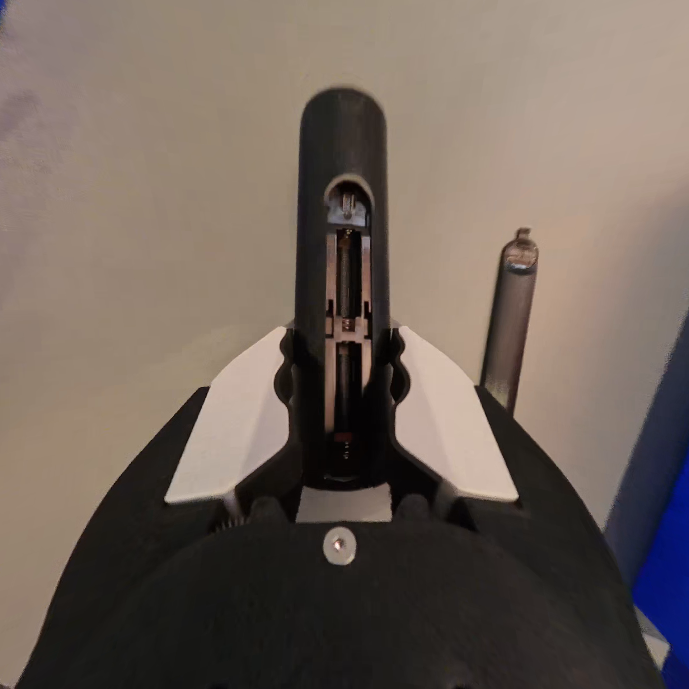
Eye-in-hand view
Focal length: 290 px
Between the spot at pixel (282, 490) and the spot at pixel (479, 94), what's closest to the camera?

The spot at pixel (282, 490).

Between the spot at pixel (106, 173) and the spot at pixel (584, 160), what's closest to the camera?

The spot at pixel (584, 160).

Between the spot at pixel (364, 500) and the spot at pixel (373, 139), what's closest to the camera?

The spot at pixel (373, 139).

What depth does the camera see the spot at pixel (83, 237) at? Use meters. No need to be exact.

Approximately 0.19m.

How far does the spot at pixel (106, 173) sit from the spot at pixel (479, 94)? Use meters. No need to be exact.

Approximately 0.24m.

